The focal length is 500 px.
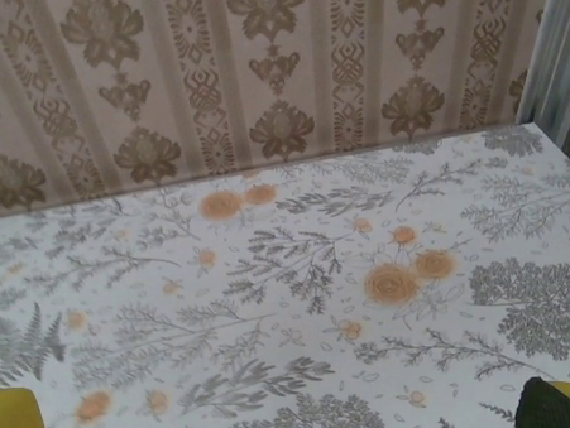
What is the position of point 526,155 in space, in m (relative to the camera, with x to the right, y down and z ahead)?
(0.238, -0.057, 0.488)

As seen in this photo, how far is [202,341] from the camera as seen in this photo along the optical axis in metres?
0.370

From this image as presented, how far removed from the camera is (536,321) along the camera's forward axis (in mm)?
356

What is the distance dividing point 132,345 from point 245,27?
286mm

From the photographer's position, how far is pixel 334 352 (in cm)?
35.3

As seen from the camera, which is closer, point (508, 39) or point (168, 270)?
point (168, 270)

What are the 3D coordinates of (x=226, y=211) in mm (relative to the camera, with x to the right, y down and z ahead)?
(-55, -2, 469)

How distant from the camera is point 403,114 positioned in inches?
20.86

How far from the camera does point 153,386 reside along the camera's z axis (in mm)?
346

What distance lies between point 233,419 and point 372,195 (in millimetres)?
241

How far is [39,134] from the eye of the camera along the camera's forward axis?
46.6cm

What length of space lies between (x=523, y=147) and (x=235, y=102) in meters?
0.292

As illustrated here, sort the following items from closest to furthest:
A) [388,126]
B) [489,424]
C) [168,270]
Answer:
[489,424] < [168,270] < [388,126]

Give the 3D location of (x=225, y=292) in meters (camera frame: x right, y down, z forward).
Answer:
(-0.048, 0.064, 0.400)

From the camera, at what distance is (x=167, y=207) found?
480mm

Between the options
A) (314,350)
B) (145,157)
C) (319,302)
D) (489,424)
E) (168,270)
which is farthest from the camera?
(145,157)

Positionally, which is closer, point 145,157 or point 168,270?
point 168,270

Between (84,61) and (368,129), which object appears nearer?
(84,61)

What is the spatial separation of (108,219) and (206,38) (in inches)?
7.67

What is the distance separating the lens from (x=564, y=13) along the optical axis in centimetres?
46.5

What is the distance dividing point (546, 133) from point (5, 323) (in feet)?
1.839

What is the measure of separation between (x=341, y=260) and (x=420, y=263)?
0.064 meters

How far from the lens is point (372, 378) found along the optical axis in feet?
1.105
